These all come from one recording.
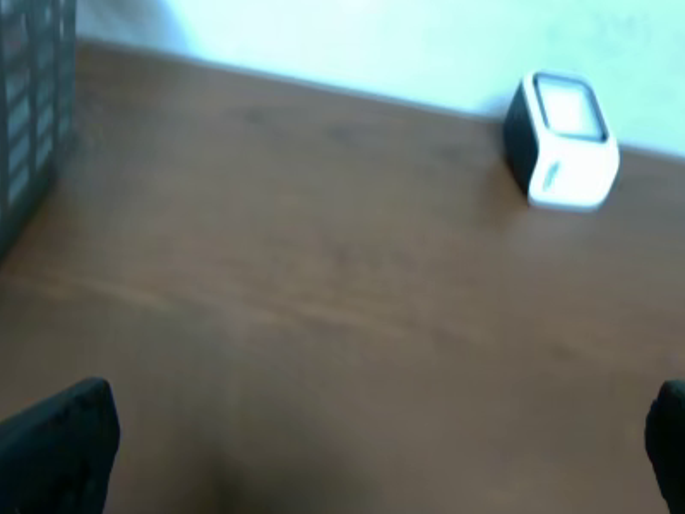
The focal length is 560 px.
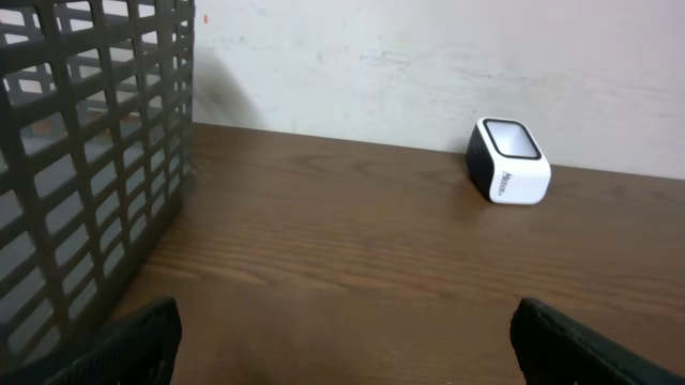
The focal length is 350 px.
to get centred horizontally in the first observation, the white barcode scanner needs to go left.
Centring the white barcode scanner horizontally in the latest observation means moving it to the left.
